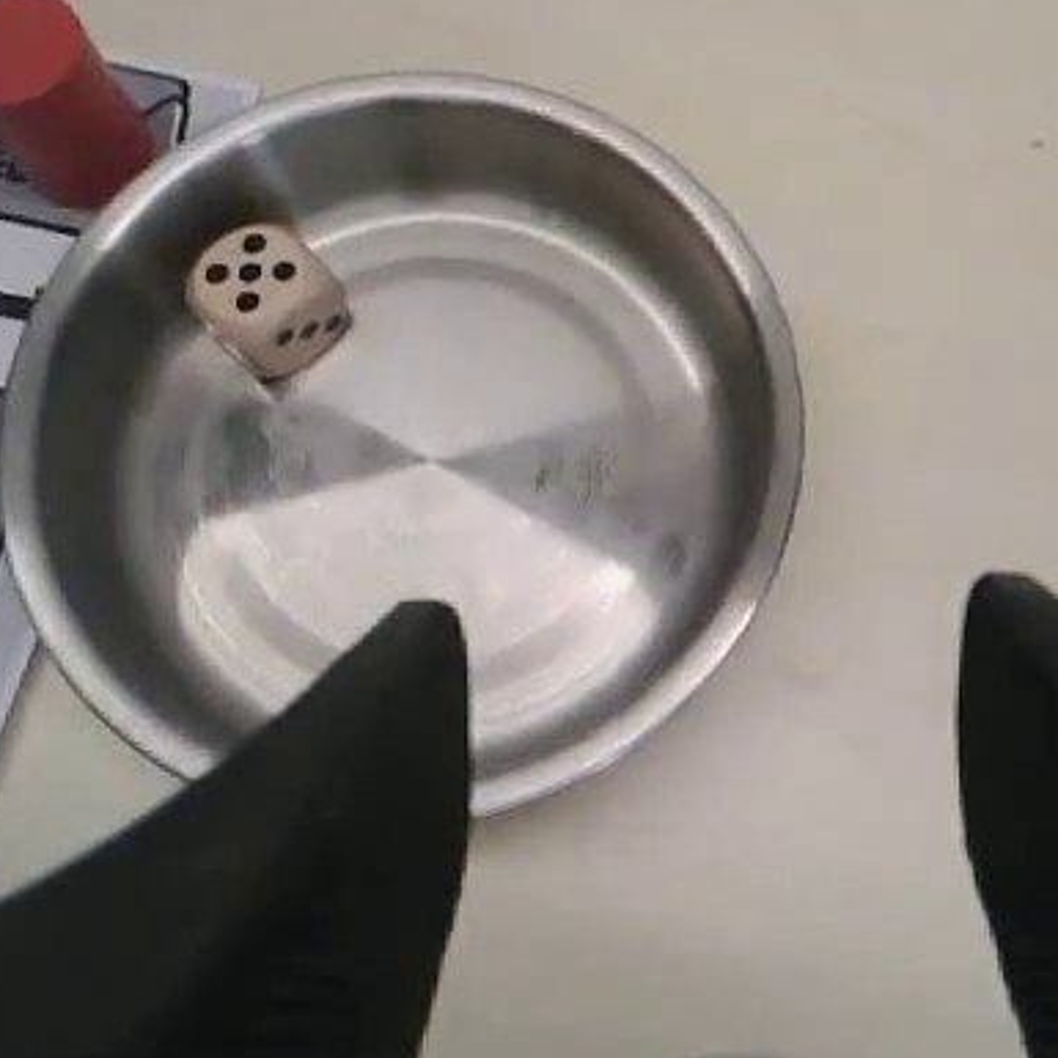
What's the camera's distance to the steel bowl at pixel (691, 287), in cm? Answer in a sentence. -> The image puts the steel bowl at pixel (691, 287) at a depth of 34.5 cm.
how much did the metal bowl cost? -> Can't tell the bowl's price from a photo.
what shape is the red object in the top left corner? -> It looks like a cylinder.
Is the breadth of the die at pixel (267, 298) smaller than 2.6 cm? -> No.
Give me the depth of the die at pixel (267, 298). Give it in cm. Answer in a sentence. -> The die at pixel (267, 298) appears at a camera distance of 32.9 cm.
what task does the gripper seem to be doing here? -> Picking or placing a die
